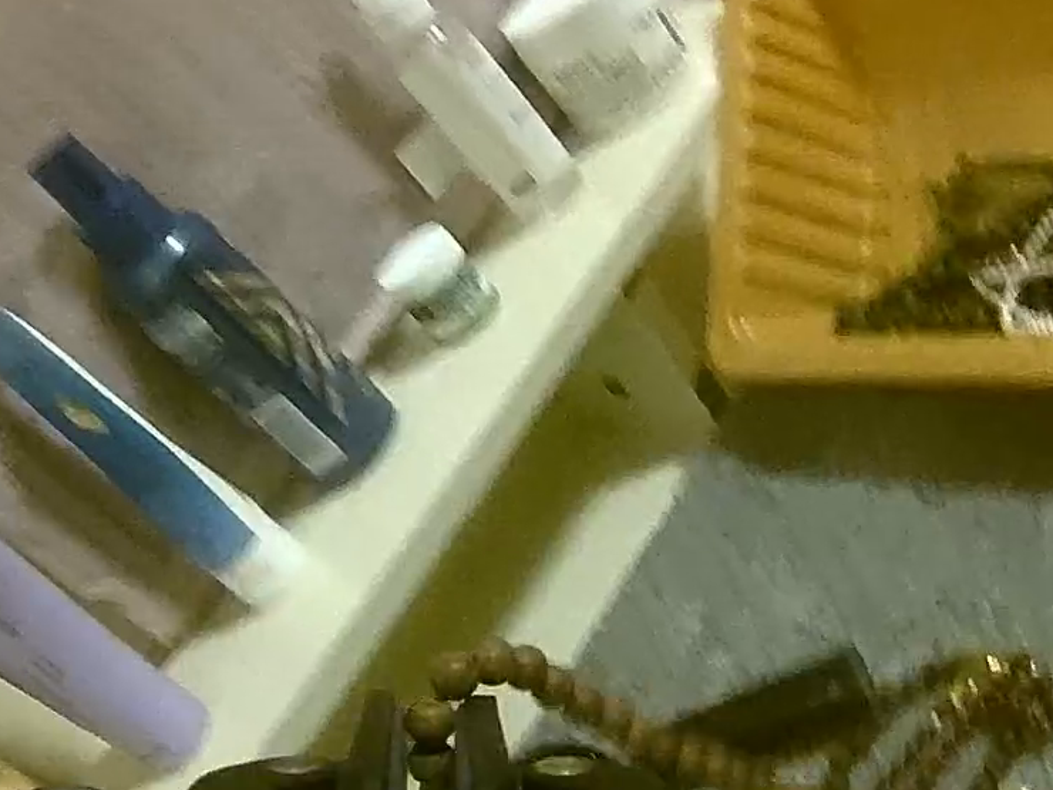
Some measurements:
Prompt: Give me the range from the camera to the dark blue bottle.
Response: 0.325 m.

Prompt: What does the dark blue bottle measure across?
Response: 0.039 m.

